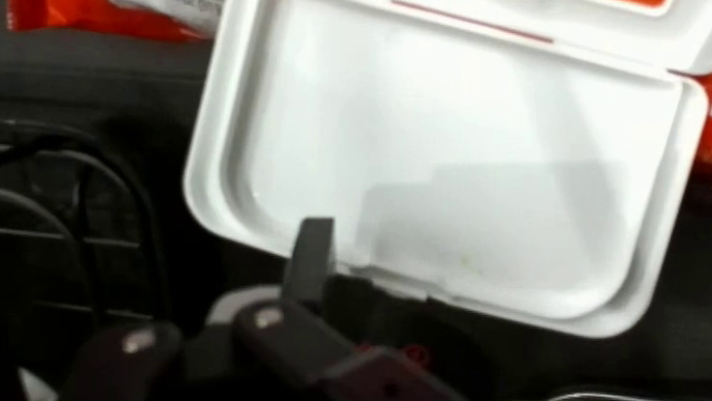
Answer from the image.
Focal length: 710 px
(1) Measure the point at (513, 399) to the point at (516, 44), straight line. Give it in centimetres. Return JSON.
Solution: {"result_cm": 16.3}
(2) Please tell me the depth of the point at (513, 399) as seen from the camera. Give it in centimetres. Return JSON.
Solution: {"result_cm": 27.1}
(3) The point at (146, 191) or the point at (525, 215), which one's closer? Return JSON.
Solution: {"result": "point at (525, 215)"}
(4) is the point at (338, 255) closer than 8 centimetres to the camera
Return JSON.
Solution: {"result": false}
